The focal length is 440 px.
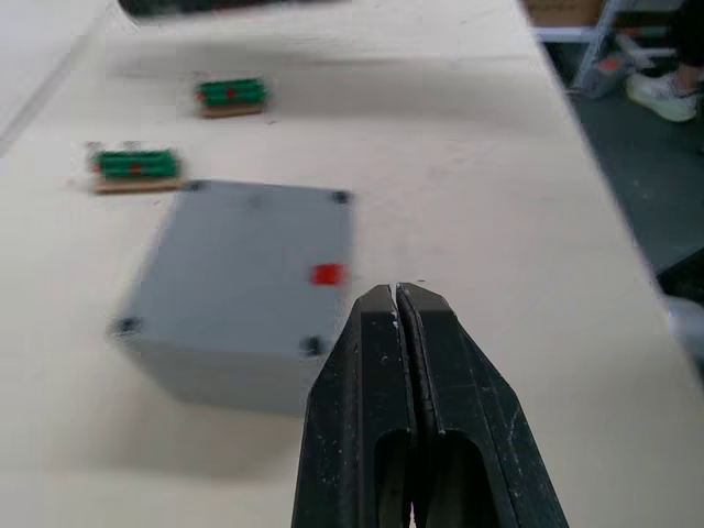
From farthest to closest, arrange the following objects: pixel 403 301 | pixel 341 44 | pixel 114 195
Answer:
pixel 341 44 > pixel 114 195 > pixel 403 301

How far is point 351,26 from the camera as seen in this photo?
1.232 ft

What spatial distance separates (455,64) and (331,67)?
0.323 feet

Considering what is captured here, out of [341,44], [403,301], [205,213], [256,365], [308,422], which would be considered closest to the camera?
[308,422]

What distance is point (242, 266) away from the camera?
0.156m

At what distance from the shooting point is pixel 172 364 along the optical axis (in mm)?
148

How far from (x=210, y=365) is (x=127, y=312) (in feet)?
0.107

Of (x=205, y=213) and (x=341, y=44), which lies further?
(x=341, y=44)

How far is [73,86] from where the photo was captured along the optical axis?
0.328 m

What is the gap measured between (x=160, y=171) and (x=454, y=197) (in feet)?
0.566

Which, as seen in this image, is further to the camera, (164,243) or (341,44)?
(341,44)

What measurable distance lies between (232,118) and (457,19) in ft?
0.754

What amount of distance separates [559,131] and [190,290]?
0.863 ft

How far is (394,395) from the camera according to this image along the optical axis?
0.063 metres

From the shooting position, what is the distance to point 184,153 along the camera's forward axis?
0.909ft

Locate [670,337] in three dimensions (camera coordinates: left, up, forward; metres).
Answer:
(-0.149, -0.035, 0.201)

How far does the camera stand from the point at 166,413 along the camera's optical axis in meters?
0.177

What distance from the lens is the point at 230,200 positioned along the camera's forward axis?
0.574 feet

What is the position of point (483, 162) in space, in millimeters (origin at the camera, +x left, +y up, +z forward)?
(-82, 63, 272)

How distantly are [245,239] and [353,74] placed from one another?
8.58 inches

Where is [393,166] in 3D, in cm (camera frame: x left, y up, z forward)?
(-2.5, 5.9, 26.9)

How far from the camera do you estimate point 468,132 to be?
0.953 ft

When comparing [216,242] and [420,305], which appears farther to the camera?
[216,242]
